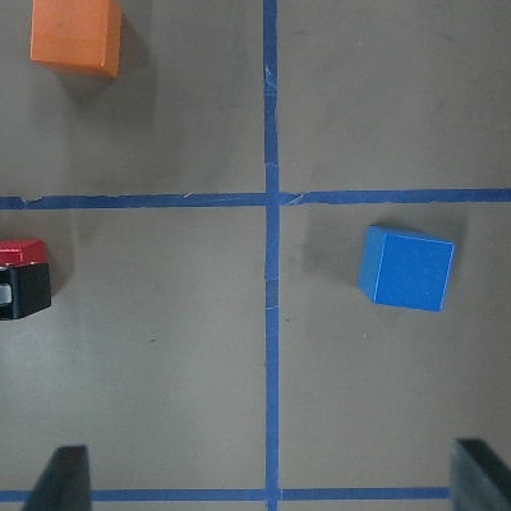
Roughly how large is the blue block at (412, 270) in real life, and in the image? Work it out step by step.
Actual span ≈ 6.1 cm
Opposite edges: (362, 262), (447, 276)
Apparent span = √((447 - 362)² + (276 - 262)²) = 86 px
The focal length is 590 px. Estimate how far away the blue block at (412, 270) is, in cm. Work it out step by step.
Depth = focal length × actual span / apparent span = 590 × 6.1 / 86 = 41.8 cm
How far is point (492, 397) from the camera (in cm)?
46.5
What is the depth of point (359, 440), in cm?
47.1
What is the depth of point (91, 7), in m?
0.38
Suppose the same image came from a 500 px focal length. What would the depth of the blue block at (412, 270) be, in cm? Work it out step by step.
Depth = focal length × actual span / apparent span = 500 × 6.1 / 86 = 35.5 cm
